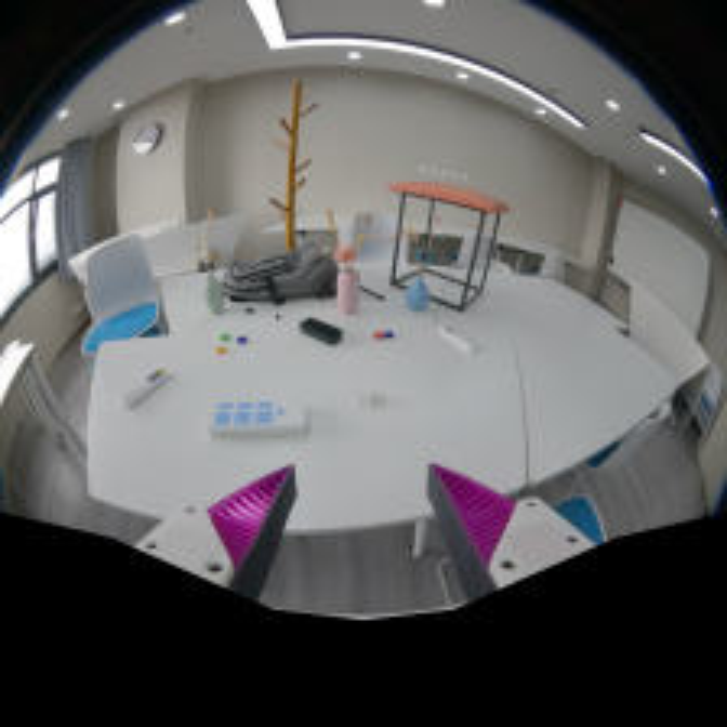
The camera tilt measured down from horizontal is 37 degrees.
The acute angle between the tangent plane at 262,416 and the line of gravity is 89 degrees.
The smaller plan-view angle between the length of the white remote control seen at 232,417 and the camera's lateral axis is 7 degrees.
